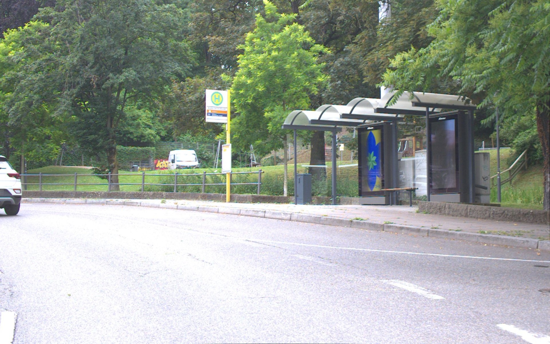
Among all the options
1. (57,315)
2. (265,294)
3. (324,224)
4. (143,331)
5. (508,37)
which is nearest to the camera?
(143,331)

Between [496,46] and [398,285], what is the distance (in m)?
6.54

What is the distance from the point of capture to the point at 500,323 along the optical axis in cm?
890

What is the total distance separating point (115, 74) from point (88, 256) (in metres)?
24.4

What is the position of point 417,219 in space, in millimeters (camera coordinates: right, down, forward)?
(3062, 1069, 20857)

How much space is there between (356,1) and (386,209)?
5.27 metres

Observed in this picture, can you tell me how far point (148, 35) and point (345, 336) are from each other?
31545mm

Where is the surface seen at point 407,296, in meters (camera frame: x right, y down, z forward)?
(1.45, 1.37, 10.59)

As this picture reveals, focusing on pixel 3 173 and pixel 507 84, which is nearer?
pixel 507 84

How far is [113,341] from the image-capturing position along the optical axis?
27.0ft

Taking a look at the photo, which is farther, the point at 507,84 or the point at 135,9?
the point at 135,9

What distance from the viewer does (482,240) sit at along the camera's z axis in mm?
16762

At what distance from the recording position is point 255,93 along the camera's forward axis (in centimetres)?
3387

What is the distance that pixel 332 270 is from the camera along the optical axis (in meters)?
12.8

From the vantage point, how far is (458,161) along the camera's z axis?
24.1 metres

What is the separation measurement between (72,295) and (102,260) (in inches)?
129

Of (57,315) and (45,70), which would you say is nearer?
(57,315)

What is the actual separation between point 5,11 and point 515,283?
185ft

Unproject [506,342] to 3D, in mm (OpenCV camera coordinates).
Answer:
(1930, 1426, 8109)

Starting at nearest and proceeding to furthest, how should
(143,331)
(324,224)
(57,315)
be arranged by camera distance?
1. (143,331)
2. (57,315)
3. (324,224)

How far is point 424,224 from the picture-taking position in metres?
19.0

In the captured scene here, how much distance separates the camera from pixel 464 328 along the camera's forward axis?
8741 millimetres

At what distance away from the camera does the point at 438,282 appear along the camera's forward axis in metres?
11.7
